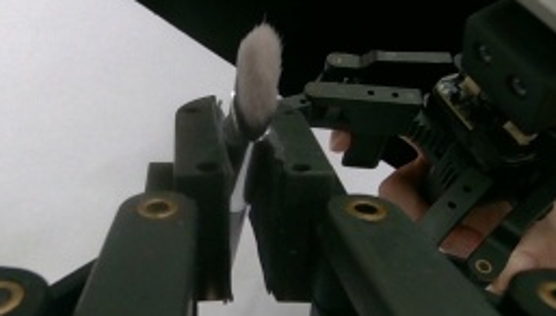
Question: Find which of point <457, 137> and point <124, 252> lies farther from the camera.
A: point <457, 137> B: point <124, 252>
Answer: A

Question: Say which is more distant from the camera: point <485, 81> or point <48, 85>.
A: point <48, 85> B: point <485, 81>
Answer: A

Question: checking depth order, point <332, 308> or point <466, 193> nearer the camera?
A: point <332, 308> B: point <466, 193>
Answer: A

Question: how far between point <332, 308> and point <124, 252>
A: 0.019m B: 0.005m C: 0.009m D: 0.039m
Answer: D

